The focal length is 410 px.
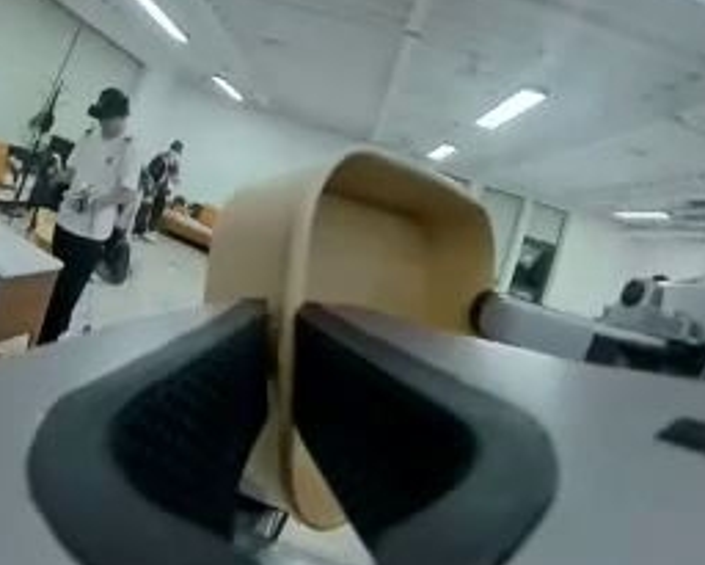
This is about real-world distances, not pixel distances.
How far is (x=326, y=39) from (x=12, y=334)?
3.201m

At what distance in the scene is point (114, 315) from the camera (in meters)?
3.244

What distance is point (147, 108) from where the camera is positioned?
544.8 cm

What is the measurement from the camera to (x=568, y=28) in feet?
6.920

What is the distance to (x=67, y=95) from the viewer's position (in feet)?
13.427

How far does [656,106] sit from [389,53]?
2170mm

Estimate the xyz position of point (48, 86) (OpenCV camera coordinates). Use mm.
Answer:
(-3619, -2057, 3750)

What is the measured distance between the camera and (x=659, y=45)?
1.993 meters

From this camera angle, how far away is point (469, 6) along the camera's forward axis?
7.061 feet

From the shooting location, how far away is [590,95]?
294.1cm

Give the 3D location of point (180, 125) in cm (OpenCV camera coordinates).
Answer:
(-260.4, -225.4, 565.1)

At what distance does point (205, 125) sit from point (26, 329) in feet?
15.908

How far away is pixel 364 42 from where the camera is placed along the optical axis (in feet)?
10.193

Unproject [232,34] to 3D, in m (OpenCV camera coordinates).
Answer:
(-1.216, -2.506, 3.650)

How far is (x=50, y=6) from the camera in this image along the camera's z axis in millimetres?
3139
